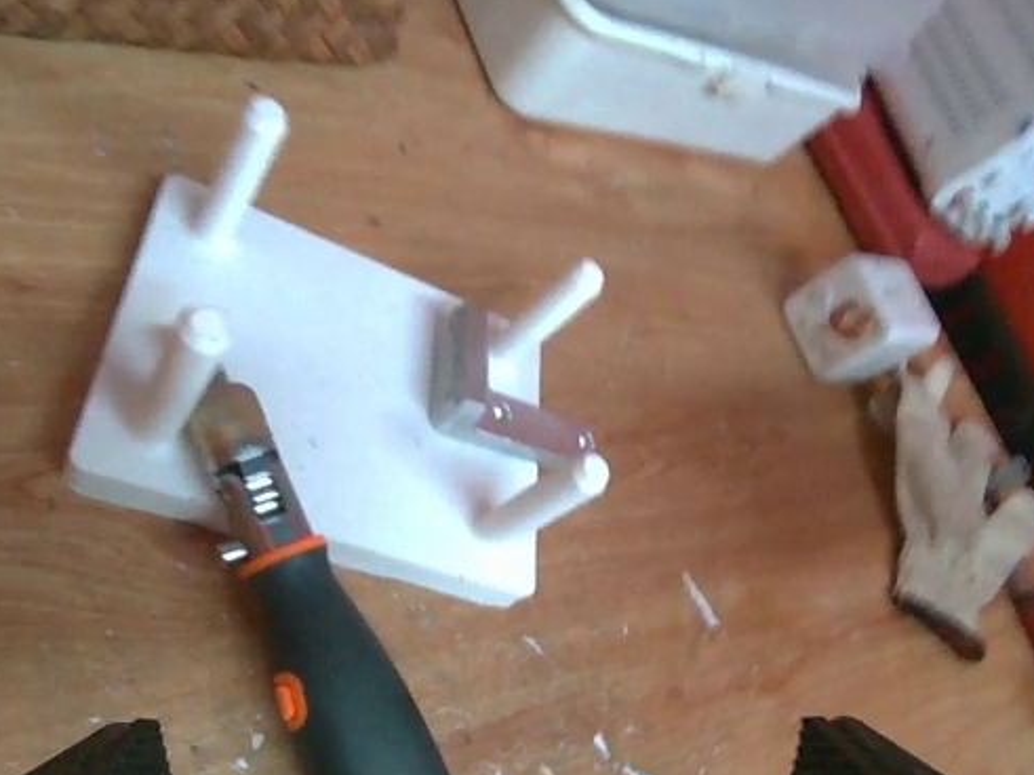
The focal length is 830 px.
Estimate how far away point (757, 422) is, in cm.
44.3
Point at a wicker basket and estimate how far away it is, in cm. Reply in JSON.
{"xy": [321, 7], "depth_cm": 32.6}
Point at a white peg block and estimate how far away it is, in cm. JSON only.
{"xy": [565, 489], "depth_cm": 25.7}
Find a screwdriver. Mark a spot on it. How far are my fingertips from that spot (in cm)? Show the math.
Where the fingertips would meet: at (479, 757), depth ≈ 9.5 cm
Screwdriver: at (371, 763), depth ≈ 21.9 cm
Ahead = object depth - fingertip depth = 21.9 - 9.5 = 12.4 cm
Right of the fingertips ≈ -2.8 cm
Down from the fingertips ≈ 4.5 cm
Distance = √(ahead² + right² + down²) = √(12.4² + (-2.8)² + 4.5²) = 13.5 cm
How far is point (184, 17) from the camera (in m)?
0.30
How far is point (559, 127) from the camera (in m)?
0.46
